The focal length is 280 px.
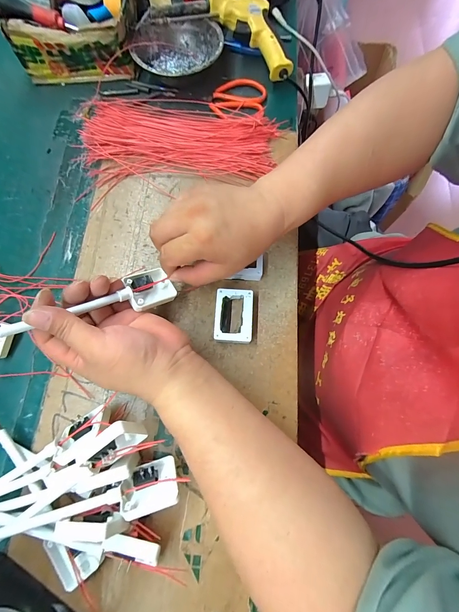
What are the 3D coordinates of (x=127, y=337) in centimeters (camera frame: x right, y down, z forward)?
(-8.1, 2.5, 21.4)

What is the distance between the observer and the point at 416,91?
247mm

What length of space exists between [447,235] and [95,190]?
43.1cm

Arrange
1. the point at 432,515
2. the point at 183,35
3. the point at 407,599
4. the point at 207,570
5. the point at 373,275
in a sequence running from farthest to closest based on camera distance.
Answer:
the point at 183,35
the point at 373,275
the point at 207,570
the point at 432,515
the point at 407,599

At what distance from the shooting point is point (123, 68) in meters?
0.394

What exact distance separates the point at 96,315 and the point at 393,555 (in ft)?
0.969

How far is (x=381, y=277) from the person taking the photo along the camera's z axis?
0.323 meters

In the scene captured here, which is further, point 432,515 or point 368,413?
point 368,413

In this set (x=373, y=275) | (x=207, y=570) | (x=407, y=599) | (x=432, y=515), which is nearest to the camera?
(x=407, y=599)

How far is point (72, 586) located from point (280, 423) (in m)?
0.222

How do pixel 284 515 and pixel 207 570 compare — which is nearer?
pixel 284 515

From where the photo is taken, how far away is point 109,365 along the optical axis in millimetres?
206

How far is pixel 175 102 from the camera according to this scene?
39.1 cm

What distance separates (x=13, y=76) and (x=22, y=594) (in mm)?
630

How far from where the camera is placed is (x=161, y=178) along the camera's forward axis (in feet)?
1.175

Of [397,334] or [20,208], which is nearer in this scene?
[397,334]

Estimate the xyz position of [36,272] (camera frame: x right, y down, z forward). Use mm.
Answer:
(-229, -39, 318)

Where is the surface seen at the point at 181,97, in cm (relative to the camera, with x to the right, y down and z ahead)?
(-7.0, -30.0, 39.4)

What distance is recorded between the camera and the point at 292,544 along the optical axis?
0.185 metres

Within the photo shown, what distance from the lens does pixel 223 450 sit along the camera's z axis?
20.8 centimetres

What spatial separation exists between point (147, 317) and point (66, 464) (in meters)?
0.143

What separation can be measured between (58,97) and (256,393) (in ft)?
1.635

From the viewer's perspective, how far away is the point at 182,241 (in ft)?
0.792
